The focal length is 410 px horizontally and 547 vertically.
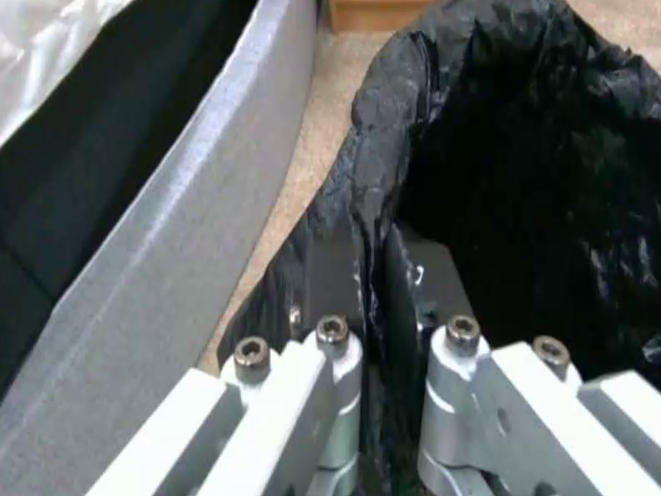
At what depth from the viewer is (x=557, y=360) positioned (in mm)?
85

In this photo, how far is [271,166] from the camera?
25.52 inches

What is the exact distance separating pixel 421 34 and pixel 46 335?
1.292ft

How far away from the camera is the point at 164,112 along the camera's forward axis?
0.472m

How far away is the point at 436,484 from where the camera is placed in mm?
99

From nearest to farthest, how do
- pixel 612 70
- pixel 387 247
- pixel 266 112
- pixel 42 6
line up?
pixel 387 247
pixel 612 70
pixel 42 6
pixel 266 112

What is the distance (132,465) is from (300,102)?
724 mm

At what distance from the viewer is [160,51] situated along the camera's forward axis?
453 millimetres

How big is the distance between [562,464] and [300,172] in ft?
2.184

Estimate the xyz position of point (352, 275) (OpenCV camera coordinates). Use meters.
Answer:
(0.006, 0.005, 0.107)

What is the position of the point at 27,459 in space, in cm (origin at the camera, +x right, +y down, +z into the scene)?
(-26.5, 13.9, 35.7)

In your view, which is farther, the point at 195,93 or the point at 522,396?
the point at 195,93

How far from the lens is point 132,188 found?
44.7 centimetres

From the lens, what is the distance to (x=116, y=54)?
15.68 inches

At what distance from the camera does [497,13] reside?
16.1 cm

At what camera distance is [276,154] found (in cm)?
66.3

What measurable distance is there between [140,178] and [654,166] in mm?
454

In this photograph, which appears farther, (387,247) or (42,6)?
(42,6)

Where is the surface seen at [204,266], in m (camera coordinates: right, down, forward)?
(-0.162, 0.018, 0.526)

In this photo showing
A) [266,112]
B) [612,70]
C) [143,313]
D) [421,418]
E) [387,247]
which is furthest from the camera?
[266,112]

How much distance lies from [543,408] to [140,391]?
18.88 inches

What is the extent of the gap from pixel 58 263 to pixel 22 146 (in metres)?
0.092

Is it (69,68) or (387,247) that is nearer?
(387,247)
